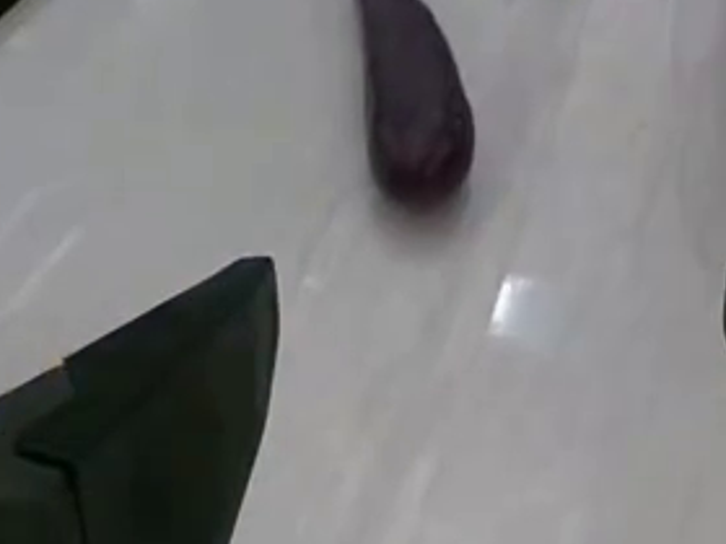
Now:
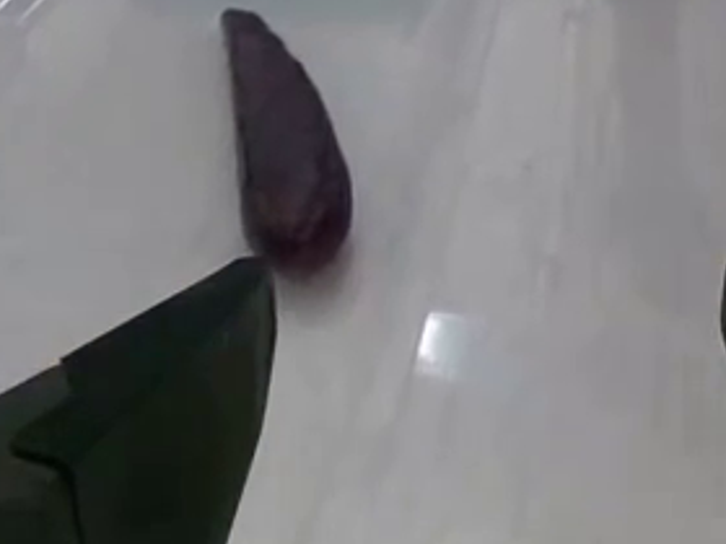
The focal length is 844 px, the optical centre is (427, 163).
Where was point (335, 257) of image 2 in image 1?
[457, 192]
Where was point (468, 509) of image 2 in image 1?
[566, 438]
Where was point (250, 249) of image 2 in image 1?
[373, 184]
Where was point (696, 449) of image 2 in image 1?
out of view
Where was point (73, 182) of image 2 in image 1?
[208, 109]
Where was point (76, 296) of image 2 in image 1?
[209, 214]
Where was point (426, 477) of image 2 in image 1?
[528, 406]
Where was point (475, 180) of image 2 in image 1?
[589, 132]
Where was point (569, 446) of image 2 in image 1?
[667, 391]
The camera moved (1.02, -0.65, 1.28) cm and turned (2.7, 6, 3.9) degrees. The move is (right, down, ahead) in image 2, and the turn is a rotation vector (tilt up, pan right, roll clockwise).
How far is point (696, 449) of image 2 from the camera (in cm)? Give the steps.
Same point in image 1: out of view, so can't triangulate
Depth by eye ≈ 25.8 cm
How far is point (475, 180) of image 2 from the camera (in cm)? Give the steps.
Same point in image 1: (589, 132)
Lens distortion: small
With the camera's turn undone = (589, 132) rotated by (-2.7, -6, -3.9) degrees = (498, 164)
Parallax in x = 498 − 475 = 23 px
Pixels from centre = 498 − 427 = 71 px
Depth = (focal length × move right − pixels from centre × move ahead) / parallax = (844 × 1.02 − 71 × 1.28) / 23 = (860.88 − 90.88) / 23 = 770 / 23 = 33.5 cm
